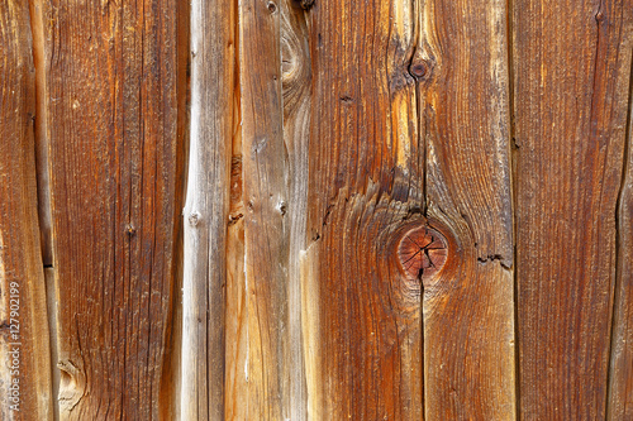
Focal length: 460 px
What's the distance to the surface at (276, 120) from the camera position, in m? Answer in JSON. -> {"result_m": 0.378}
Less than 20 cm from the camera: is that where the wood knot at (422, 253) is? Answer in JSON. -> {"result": false}
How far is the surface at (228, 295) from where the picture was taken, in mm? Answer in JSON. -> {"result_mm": 390}
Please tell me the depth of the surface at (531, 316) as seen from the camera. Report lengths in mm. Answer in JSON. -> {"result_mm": 380}
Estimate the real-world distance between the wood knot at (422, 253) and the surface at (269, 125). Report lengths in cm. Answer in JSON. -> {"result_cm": 16.0}
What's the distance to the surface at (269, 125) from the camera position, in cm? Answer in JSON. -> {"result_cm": 37.5}
